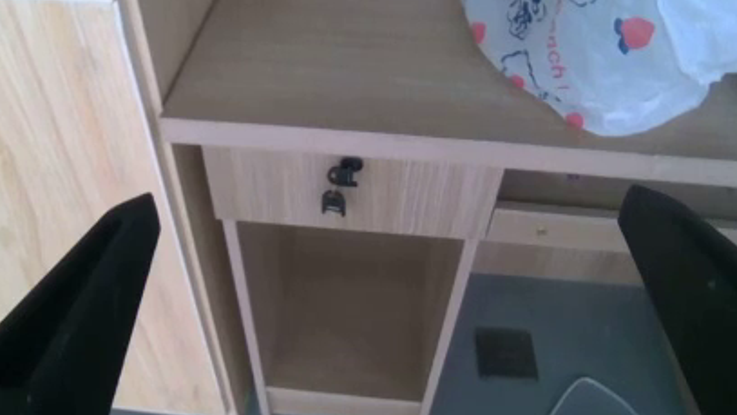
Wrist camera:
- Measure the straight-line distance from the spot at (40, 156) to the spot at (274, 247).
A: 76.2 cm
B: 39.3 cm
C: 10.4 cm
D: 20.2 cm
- B
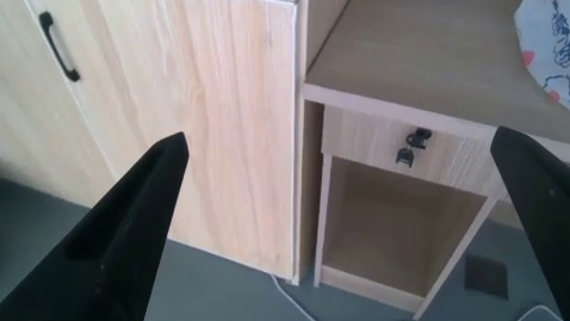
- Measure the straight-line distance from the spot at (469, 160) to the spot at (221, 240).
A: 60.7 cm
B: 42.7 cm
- A
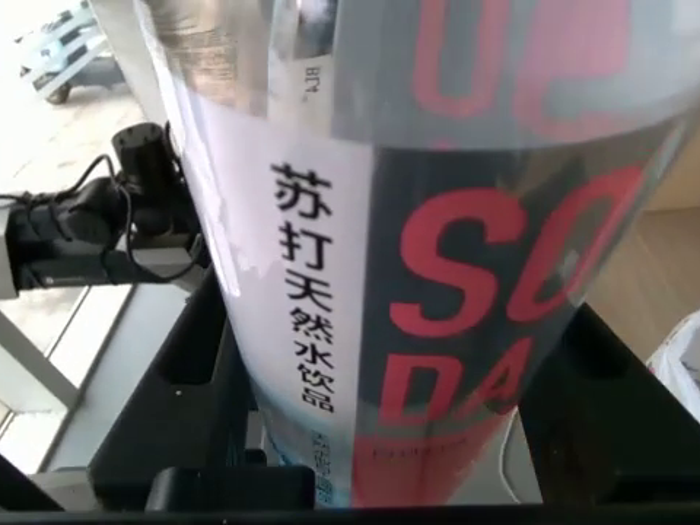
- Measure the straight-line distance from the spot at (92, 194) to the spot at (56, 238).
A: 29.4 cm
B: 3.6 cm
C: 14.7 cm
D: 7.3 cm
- D
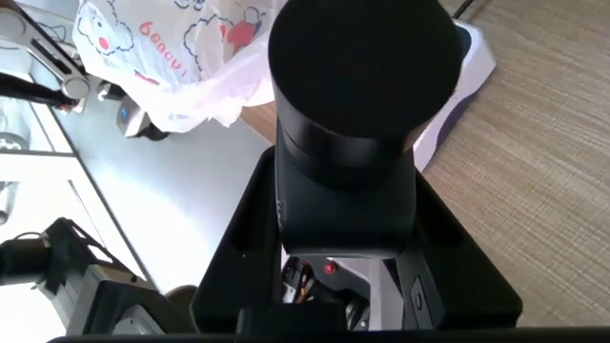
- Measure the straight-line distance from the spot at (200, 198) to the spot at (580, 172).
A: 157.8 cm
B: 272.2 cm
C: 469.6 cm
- A
